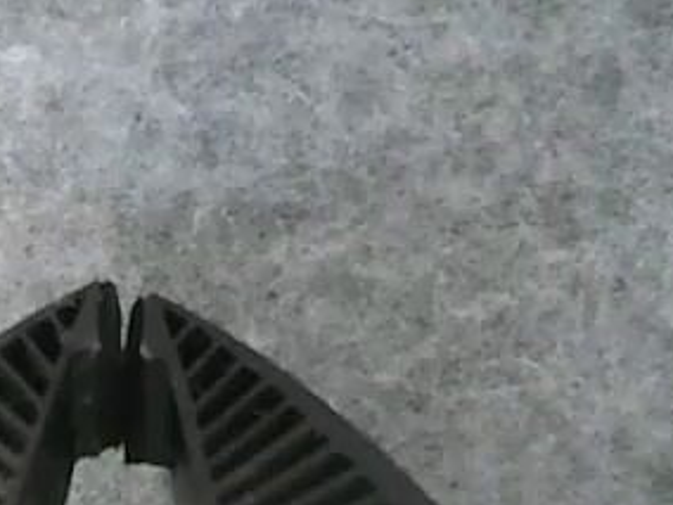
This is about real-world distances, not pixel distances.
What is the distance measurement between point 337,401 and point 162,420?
29 mm

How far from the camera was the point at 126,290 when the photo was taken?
0.437 ft

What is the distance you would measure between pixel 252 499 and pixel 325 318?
0.04 metres

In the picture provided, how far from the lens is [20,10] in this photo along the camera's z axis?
13.2 cm

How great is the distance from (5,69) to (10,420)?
0.169 ft

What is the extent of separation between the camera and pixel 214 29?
0.441 feet

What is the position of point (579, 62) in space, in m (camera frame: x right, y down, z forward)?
(0.031, -0.024, 0.139)

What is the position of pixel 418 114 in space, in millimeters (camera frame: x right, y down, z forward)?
(10, -17, 137)

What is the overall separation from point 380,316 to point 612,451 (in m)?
0.03

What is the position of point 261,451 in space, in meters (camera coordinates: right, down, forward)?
(-0.007, 0.019, 0.105)

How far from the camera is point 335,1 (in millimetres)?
136

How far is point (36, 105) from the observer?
132 mm

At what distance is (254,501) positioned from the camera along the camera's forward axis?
9.5 centimetres

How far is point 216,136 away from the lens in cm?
13.4

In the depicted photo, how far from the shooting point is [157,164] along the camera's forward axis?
134 millimetres

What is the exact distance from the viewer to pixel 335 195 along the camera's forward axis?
0.445ft

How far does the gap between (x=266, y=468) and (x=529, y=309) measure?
5.0 cm
